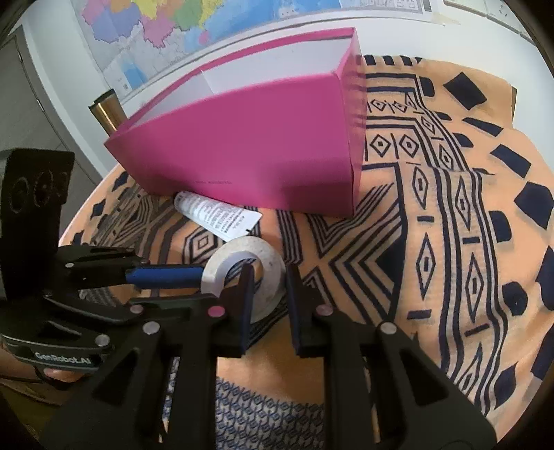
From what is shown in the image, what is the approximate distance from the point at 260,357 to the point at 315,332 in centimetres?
5.8

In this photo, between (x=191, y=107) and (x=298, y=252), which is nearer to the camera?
(x=191, y=107)

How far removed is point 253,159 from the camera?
13.7 centimetres

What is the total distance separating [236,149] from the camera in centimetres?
13.5

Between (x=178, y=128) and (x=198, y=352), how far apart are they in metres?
0.140

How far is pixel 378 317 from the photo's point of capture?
98mm

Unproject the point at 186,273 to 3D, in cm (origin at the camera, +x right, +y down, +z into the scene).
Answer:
(-5.8, 4.0, 13.9)

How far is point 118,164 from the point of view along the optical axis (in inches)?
18.54

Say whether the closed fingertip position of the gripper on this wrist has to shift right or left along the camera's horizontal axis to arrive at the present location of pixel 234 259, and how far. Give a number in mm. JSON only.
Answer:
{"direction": "left", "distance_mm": 25}

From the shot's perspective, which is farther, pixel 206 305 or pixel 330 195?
pixel 330 195

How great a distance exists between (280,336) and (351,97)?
0.481 ft

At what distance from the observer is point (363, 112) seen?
17.8cm

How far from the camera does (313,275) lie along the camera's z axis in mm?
132

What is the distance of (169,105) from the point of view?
290 millimetres

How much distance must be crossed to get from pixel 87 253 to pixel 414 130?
341mm

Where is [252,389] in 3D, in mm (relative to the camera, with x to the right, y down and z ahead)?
(-9, 99, 93)

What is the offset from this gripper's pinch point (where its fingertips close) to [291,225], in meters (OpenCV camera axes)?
(0.016, -0.030, 0.034)

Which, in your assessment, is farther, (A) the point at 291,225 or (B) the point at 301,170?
(A) the point at 291,225

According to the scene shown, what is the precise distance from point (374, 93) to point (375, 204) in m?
0.220

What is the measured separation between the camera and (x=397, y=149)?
6.98 inches

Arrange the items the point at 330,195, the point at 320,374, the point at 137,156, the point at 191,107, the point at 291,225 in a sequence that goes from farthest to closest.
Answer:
the point at 137,156, the point at 291,225, the point at 330,195, the point at 191,107, the point at 320,374

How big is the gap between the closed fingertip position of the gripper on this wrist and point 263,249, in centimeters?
1.7

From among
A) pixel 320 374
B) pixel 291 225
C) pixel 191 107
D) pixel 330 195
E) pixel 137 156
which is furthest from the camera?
pixel 137 156

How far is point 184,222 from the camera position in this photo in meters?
0.210

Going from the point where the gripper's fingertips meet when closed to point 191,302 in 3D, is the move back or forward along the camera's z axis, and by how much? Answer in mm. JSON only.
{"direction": "back", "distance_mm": 26}

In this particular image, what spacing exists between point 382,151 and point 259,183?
0.127 m

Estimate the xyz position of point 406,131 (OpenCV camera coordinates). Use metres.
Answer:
(0.157, -0.098, 0.190)
